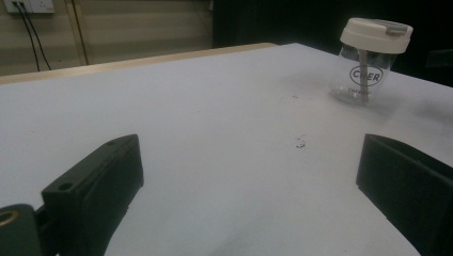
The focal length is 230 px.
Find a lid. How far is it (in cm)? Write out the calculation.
Location: (378, 35)
Endpoints: (374, 51), (379, 21)
Size in pixels = sqrt((379 - 374)^2 + (51 - 21)^2) = 30 px
True size: about 3.8 cm
Distance = focal length * true size / size in pixels = 230 * 3.8 / 30 = 29.1 cm
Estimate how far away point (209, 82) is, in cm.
38.1
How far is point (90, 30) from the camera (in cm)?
129.4
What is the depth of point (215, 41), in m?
1.76
